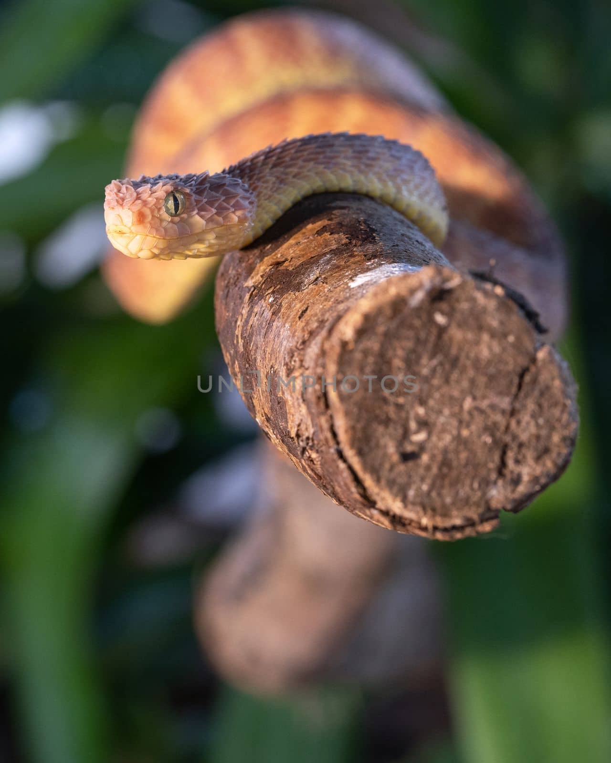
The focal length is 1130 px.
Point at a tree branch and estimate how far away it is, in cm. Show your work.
Position in the image: (405, 362)
Edge pixels: (247, 250), (540, 490)
Span in pixels = √((540 - 247)² + (490 - 250)²) = 379 px
Physical span ≈ 6.0 cm
Depth = focal length · physical span / span in pixels = 1130 · 6.0 / 379 = 17.9 cm
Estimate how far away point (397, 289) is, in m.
0.17
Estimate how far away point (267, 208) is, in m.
0.23
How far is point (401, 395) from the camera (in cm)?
17.7
